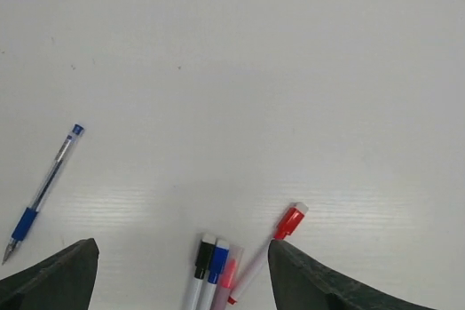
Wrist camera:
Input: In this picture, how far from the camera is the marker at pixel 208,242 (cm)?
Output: 31.3 centimeters.
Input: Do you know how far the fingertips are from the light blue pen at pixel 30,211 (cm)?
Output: 20.5 centimeters.
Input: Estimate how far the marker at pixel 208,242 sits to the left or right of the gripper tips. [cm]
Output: Right 1.7 centimeters.
